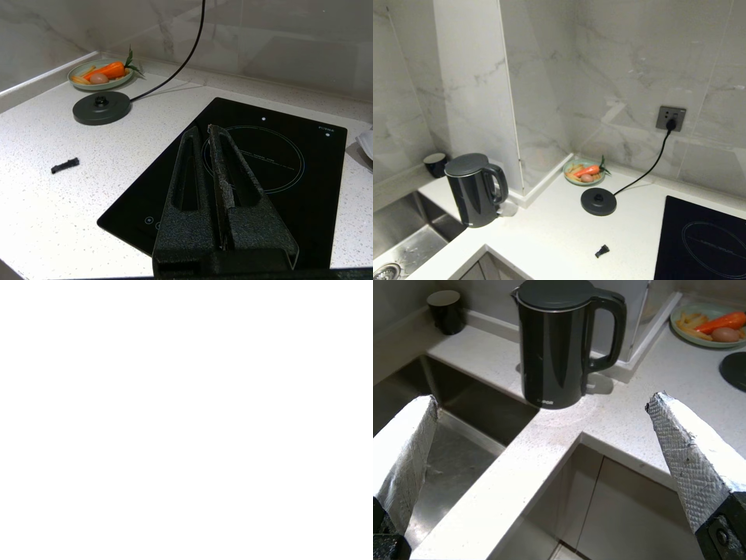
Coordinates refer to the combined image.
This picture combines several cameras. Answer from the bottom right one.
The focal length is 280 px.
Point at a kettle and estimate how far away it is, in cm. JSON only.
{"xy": [558, 341], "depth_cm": 48.0}
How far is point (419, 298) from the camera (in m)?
0.82
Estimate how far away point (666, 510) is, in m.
0.55
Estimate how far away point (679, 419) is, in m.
0.10
